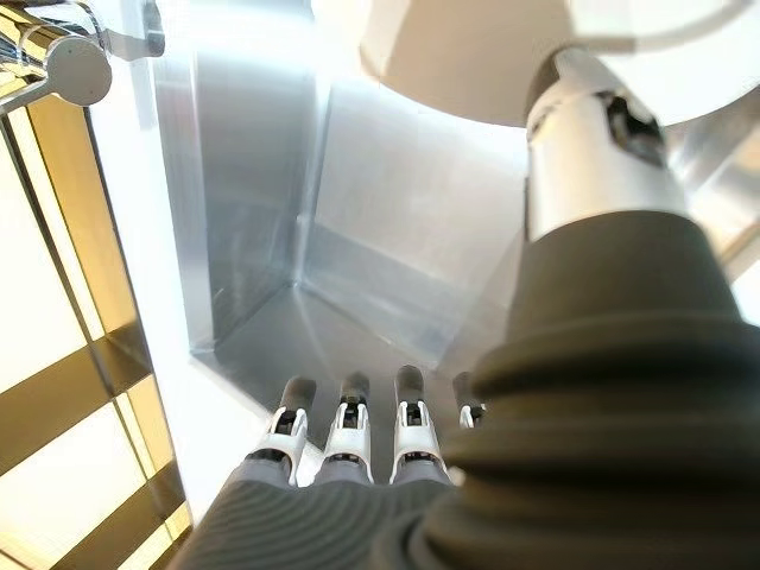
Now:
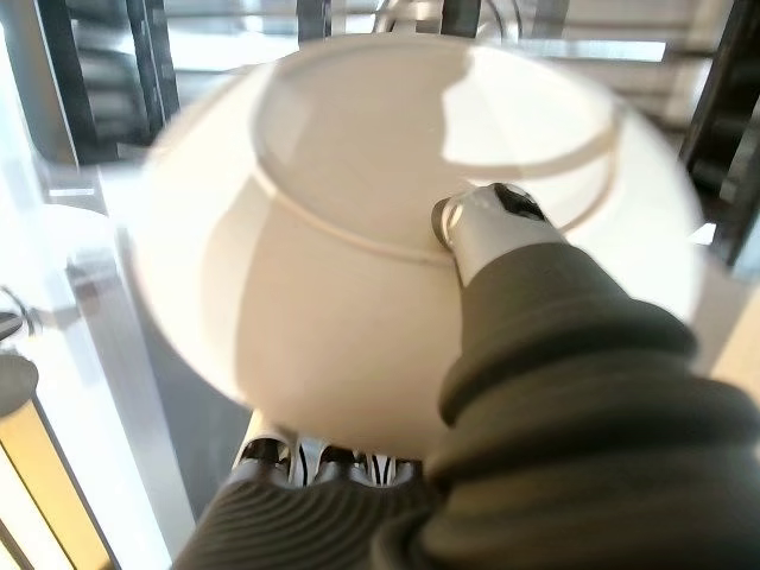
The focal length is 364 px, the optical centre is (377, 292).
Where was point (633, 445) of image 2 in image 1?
on the gripper
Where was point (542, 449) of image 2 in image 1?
on the gripper
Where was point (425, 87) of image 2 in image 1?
out of view
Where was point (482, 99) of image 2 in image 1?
out of view
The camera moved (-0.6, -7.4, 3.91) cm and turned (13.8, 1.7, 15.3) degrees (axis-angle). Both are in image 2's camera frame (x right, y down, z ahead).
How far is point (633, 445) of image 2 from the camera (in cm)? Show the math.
In image 1: it moves with the camera, so can't triangulate
Estimated depth ≈ 4.4 cm
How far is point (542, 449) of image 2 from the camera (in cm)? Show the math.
In image 1: it moves with the camera, so can't triangulate
Estimated depth ≈ 4.6 cm
